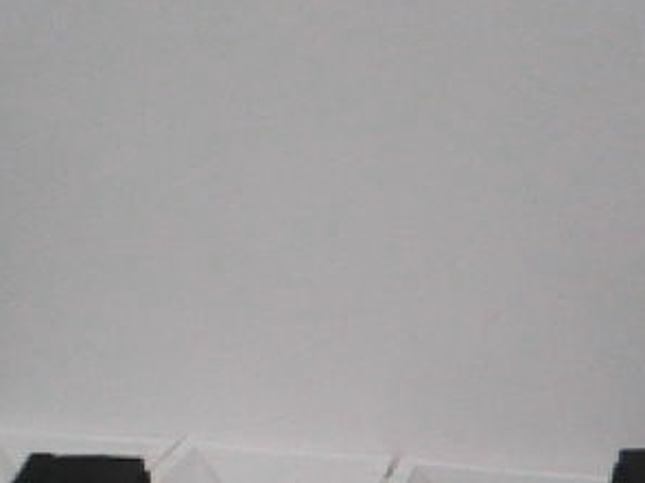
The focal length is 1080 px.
1. Tell me the distance between point [237, 3] and point [532, 261]. Use mm.
approx. 260 mm
2. How far from point [143, 252] is point [440, 119]? Use mm.
approx. 231 mm
3. Depth estimate for point [506, 33], please. Use mm.
approx. 685 mm
4. Tell me the distance from the viewpoint to point [143, 252]. Use mm.
approx. 771 mm
5. Depth to point [440, 119], please. Use mm.
approx. 705 mm
6. Give me the depth of point [532, 261]. Use mm.
approx. 705 mm
